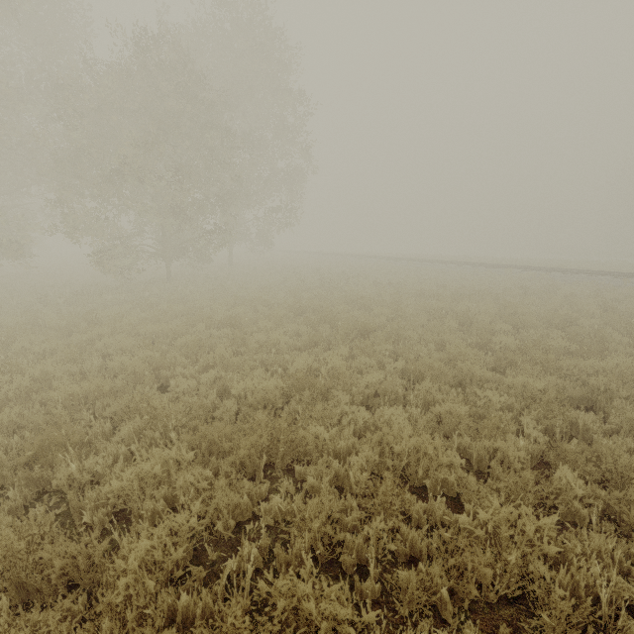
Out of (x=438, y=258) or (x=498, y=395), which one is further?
(x=438, y=258)

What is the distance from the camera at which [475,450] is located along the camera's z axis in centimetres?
439

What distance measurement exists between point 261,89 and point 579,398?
78.2ft

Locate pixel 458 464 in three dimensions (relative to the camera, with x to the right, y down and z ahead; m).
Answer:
(1.85, 1.93, 4.16)

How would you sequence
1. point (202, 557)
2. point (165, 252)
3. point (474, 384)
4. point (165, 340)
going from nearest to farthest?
1. point (202, 557)
2. point (474, 384)
3. point (165, 340)
4. point (165, 252)

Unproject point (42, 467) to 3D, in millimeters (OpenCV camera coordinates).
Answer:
(-3669, 2003, 4230)

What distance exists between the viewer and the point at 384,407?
5234mm

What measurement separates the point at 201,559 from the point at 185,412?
2.53 metres

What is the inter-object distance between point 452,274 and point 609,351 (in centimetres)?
1599

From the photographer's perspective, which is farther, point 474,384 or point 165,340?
point 165,340

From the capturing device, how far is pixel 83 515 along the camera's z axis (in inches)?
142

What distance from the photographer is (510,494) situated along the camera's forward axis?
3719 mm

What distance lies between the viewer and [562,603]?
2.45 m

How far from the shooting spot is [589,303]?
1302 cm

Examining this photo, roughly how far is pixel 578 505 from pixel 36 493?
6.53 m

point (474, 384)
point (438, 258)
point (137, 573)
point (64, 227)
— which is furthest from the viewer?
point (438, 258)

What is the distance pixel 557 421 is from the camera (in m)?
4.92

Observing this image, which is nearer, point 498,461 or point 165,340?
point 498,461

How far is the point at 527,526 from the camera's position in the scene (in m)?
2.94

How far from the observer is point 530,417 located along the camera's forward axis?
17.1 ft

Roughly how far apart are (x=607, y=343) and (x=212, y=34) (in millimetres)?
25542

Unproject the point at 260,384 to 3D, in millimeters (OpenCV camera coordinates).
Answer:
(-1135, 1352, 6316)

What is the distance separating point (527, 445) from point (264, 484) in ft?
11.8
